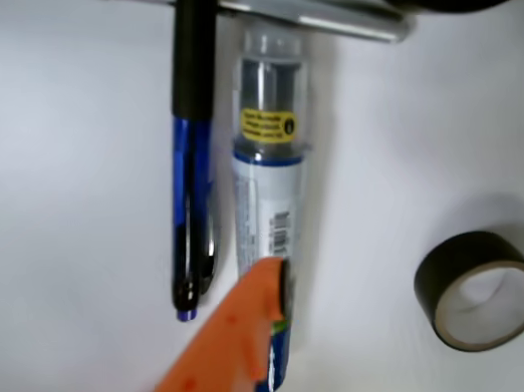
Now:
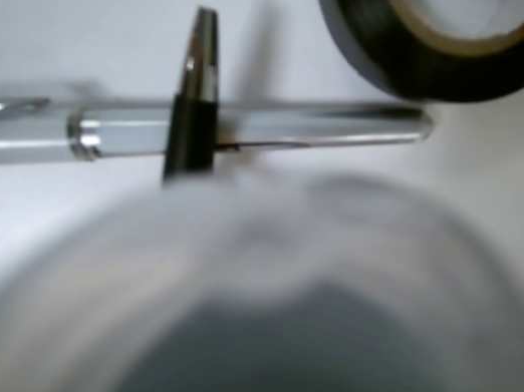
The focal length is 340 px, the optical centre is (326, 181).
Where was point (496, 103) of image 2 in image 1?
[469, 24]
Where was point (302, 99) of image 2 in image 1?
out of view
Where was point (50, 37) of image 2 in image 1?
out of view
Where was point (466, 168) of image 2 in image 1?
[430, 80]
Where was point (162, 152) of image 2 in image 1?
[172, 4]
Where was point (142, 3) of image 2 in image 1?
out of view
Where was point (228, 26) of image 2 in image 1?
out of view
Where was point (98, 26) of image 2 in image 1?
out of view
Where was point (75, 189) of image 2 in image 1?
[88, 27]
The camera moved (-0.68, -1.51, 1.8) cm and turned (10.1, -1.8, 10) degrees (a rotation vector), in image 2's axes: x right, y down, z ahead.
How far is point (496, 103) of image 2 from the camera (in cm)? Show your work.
Match in image 1: (469, 24)
Lens distortion: small
Without the rotation = (469, 24) rotated by (-10.1, 1.8, -10) degrees = (449, 69)
Disparity in x = 449 - 496 = -47 px
Pixels from centre = 449 - 326 = 123 px
Depth = (focal length × move right - pixels from centre × move ahead) / disparity = (340 × (-0.68) - 123 × 1.8) / (-47) = (-231.2 - 221.4) / (-47) = -452.6 / (-47) = 9.6 cm
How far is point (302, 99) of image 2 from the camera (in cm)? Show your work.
Match in image 1: out of view, so can't triangulate
Depth by eye ≈ 8.5 cm
